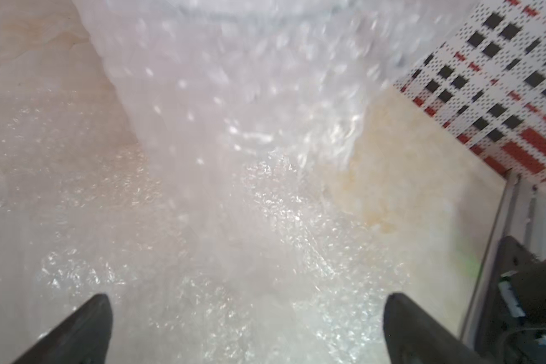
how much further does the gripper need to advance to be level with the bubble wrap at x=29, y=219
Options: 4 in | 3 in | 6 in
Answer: 4 in
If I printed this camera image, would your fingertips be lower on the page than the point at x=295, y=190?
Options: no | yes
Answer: yes
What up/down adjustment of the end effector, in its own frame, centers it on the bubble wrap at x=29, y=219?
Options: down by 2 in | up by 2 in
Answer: down by 2 in
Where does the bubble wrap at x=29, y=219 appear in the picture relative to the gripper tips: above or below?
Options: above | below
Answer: above
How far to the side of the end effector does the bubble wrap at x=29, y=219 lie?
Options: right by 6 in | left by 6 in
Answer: left by 6 in
